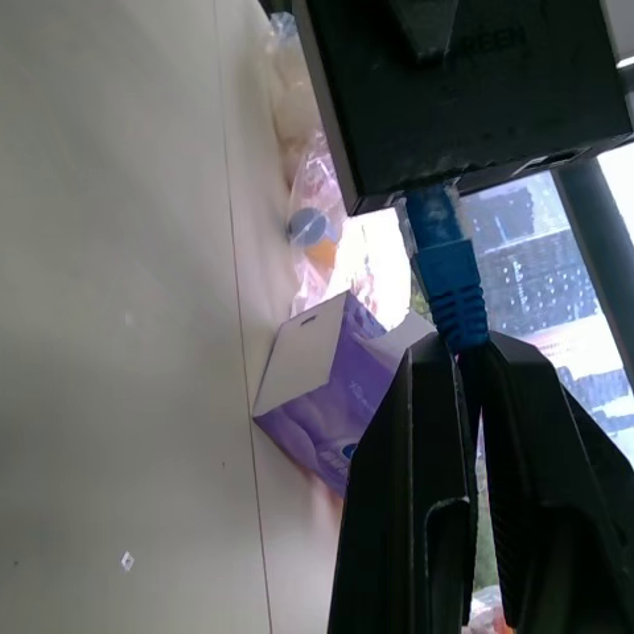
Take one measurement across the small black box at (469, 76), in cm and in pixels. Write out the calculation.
Real size ≈ 4.9 cm
Opposite edges: (321, 108), (610, 46)
Apparent size = √((610 - 321)² + (108 - 46)²) = 296 px
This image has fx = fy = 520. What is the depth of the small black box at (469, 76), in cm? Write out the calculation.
Depth = focal length · real size / apparent size = 520 · 4.9 / 296 = 8.6 cm
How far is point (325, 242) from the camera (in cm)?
44.8
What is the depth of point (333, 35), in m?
0.081
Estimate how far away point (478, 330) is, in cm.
8.5
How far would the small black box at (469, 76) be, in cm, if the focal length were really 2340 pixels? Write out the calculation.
Depth = focal length · real size / apparent size = 2340 · 4.9 / 296 = 38.7 cm
